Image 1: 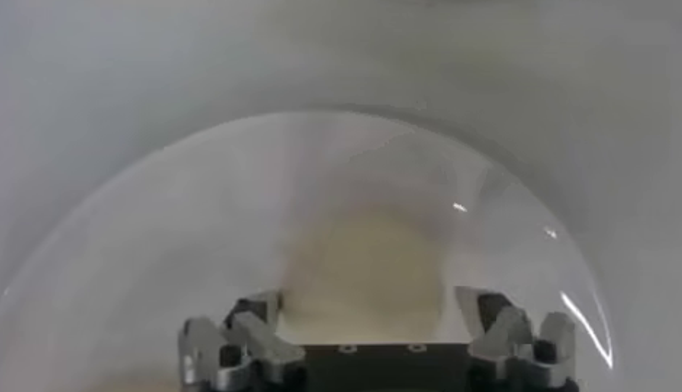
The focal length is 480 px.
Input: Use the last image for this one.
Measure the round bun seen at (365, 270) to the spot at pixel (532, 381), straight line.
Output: 10.6 cm
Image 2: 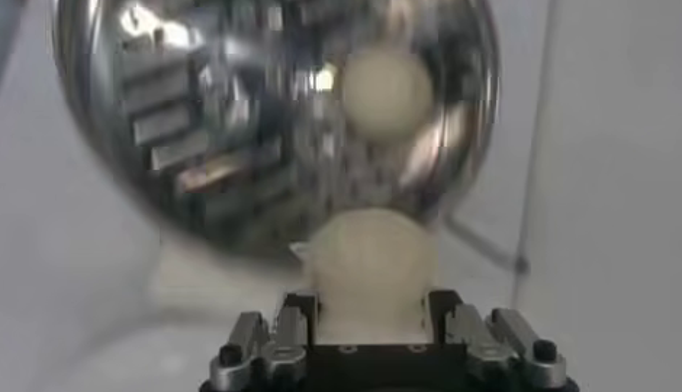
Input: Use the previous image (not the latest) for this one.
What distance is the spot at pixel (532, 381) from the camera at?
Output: 14.5 cm
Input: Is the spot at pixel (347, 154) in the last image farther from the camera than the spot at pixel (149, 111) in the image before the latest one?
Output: Yes
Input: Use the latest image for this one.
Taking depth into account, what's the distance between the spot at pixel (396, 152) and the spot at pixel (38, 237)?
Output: 34.2 cm
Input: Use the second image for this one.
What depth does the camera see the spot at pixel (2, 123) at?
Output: 45.0 cm
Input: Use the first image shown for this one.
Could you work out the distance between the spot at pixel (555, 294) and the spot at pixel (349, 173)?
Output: 12.3 cm
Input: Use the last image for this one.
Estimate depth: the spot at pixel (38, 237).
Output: 44.9 cm
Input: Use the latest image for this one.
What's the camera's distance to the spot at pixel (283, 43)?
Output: 37.9 cm
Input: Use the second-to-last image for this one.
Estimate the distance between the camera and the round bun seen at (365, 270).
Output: 23.8 cm
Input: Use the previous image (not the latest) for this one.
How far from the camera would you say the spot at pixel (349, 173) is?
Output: 22.6 cm
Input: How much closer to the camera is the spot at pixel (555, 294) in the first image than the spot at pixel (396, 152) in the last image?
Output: 15.1 cm
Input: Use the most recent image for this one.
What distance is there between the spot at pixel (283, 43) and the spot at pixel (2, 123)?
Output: 28.7 cm
